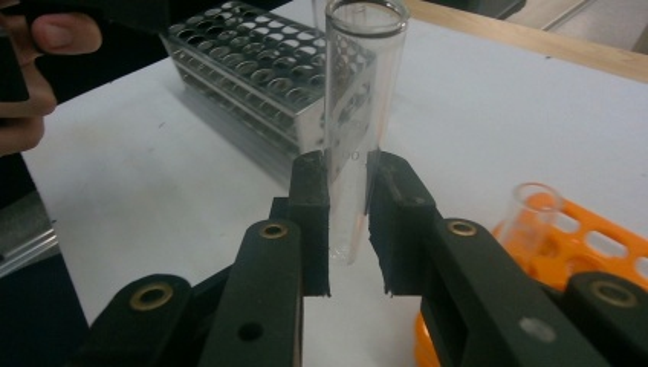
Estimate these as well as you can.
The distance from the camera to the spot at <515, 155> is 28.2 cm.
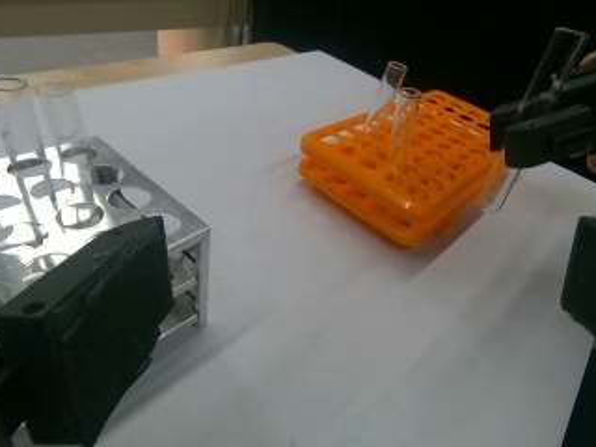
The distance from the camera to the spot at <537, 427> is 21.8 cm.
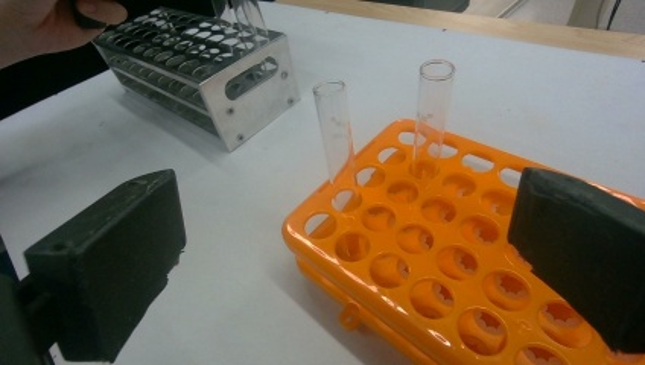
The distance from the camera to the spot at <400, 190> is 19.3 cm.
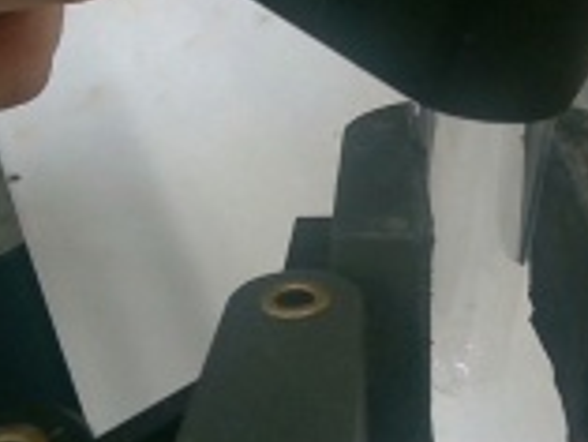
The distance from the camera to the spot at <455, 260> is 9.1 cm.
